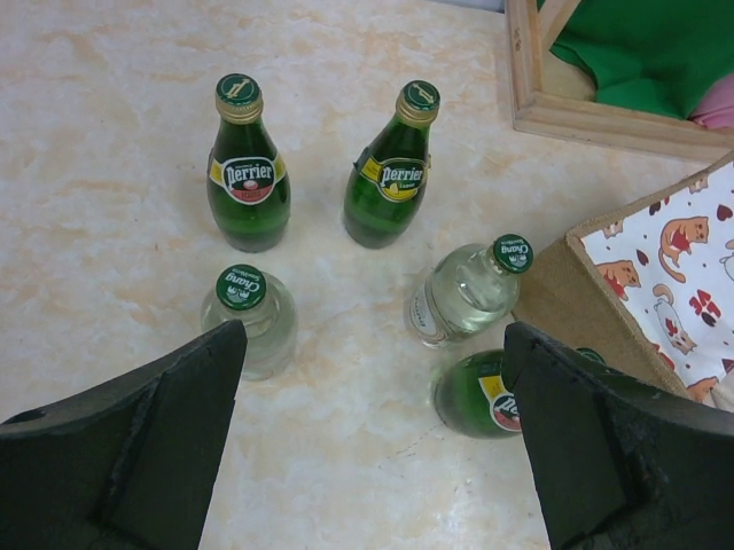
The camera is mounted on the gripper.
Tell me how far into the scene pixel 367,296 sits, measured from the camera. 43.2 cm
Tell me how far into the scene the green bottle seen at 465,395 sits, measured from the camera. 33.1 cm
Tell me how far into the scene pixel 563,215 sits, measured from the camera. 50.7 cm
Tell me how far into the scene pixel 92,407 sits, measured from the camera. 8.0 cm
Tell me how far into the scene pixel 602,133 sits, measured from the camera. 53.3 cm
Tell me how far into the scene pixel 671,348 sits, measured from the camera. 33.7 cm
